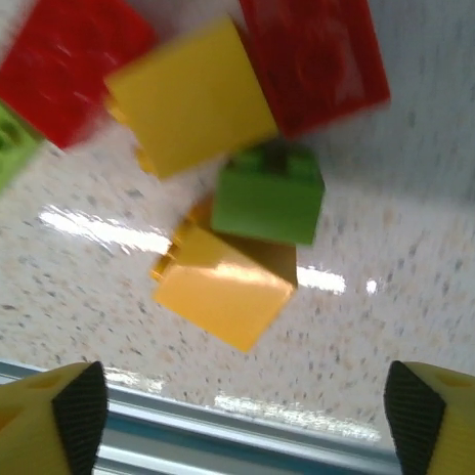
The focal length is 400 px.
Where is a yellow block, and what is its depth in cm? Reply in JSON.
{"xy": [191, 101], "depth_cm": 10.9}
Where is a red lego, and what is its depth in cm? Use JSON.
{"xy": [82, 32], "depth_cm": 11.5}
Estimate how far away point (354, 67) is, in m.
0.109
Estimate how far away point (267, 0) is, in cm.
10.6
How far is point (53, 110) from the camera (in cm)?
12.3
